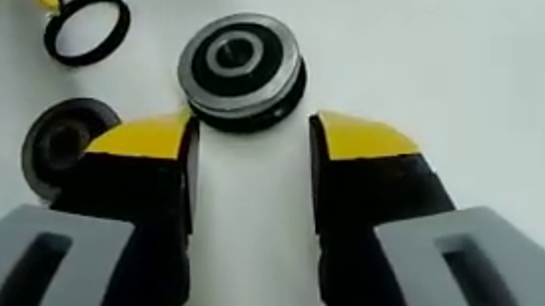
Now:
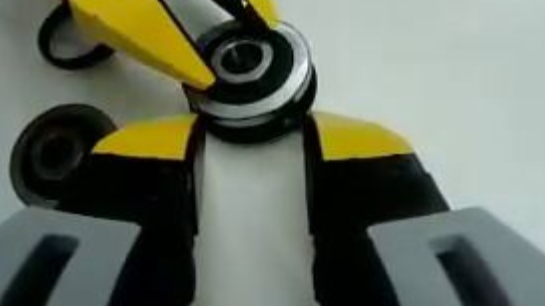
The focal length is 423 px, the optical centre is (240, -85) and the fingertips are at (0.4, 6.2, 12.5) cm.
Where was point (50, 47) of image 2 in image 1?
[56, 44]
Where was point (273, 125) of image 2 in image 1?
[265, 116]
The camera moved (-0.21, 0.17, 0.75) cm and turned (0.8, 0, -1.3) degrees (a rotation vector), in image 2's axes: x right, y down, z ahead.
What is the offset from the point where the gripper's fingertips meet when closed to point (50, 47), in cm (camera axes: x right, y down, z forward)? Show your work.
Match in image 1: (56, 44)
Lens distortion: too large to triangulate
Depth by eye: about 17.4 cm
Right of the camera: about -8.7 cm
Down from the camera: about 6.0 cm
From the fingertips = (right, down, depth) - fingertips = (-8.7, 6.0, 17.4) - (0.4, 6.2, 12.5) = (-9.1, -0.2, 4.9) cm
Would closing now pinch that exact spot? no
